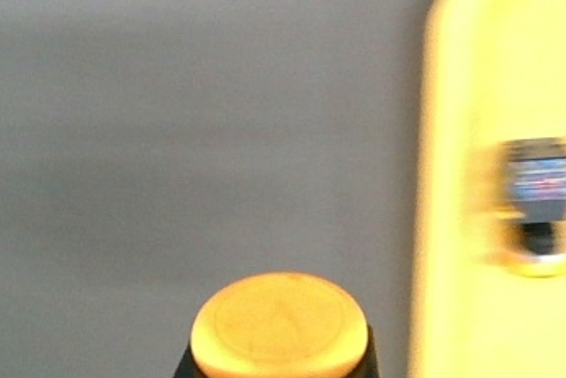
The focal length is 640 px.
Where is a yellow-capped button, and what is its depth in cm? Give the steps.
Location: (280, 334)
Edge pixels: (192, 335), (367, 335)
Apparent size = 367 - 192 = 175 px
Real size: about 3.8 cm
Distance = focal length * real size / apparent size = 640 * 3.8 / 175 = 13.9 cm
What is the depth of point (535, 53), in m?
0.34
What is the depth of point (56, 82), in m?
0.36
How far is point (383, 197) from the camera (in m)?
0.38
